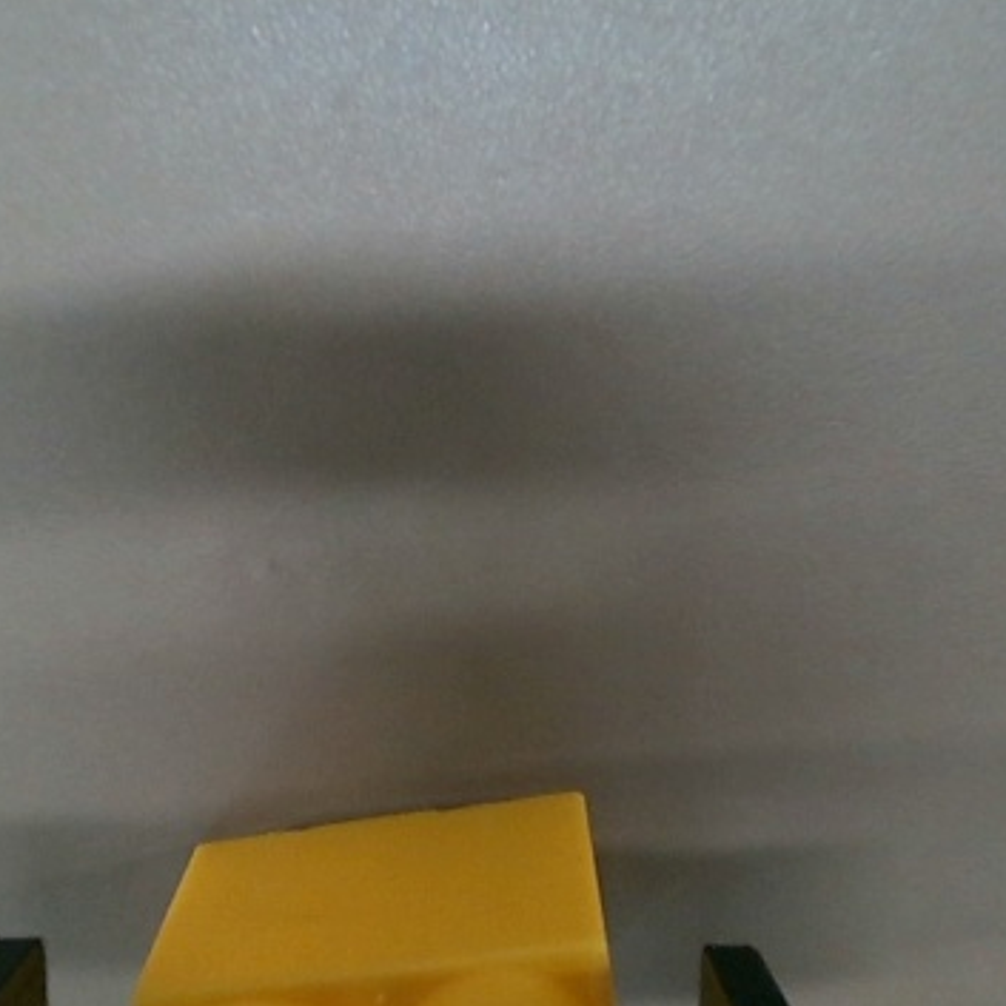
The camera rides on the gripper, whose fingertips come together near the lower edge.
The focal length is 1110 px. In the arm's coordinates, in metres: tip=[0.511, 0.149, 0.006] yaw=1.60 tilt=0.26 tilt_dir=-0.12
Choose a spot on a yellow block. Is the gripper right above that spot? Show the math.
Yellow block: pixel (360, 987)
Going straight down, the gripper lands at: (378, 968)
Error right in the image ≈ 0.000 m
Error up in the image ≈ 0.015 m
Image right, in the arm's axes = (cos(yaw), sin(yaw)) = (cos(1.60), sin(1.60)) = (-0.029, 1.000)
Image up, in the arm's axes = (-sin(yaw), cos(yaw)) = (-1.000, -0.029)
Move = error right × image right + error up × image up = 0.000 × (-0.029, 1.000) + 0.015 × (-1.000, -0.029) = (-0.015, 0.000) m
Target = tip + move = (0.511, 0.149) + (-0.015, 0.000) = (0.496, 0.149) m
Length of the move = √((-0.015)² + 0.000²) = 0.015 m
Lined up (within 0.02 m)? 0.015 < 0.02, so yes
